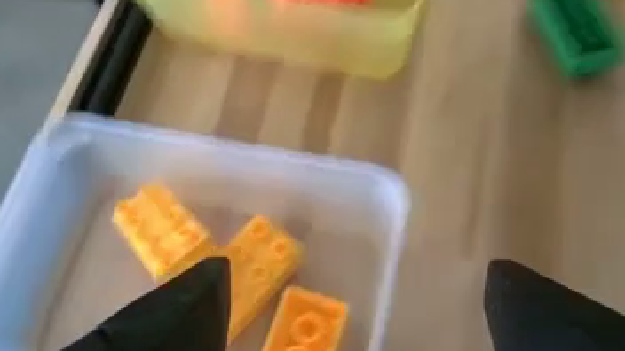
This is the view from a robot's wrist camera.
> The point at (57, 25) is how far from the camera?
1.579 m.
> Depth to the point at (7, 137), please.
1.421 m, roughly.
> nearer the camera? the point at (288, 236) or the point at (31, 41)
The point at (288, 236), by the look of it.
> How far does the camera sit from the point at (350, 282)?
That's 0.307 m.
